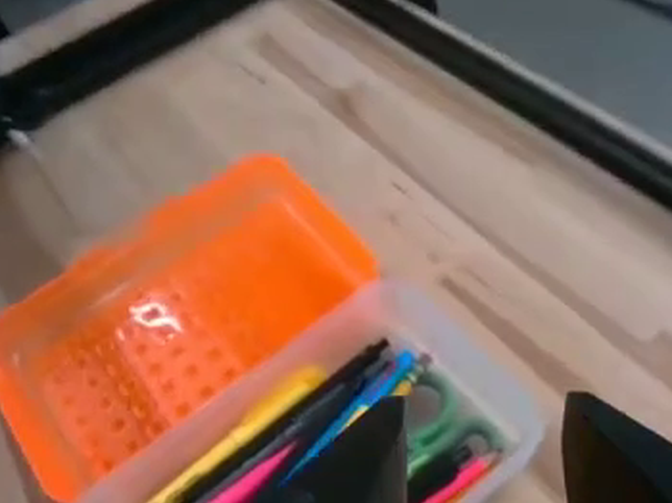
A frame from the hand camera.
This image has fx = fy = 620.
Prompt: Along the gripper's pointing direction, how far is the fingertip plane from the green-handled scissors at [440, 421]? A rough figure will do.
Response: Roughly 0.18 metres.

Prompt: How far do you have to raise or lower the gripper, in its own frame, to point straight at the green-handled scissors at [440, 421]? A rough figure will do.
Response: Down by 0.11 metres.

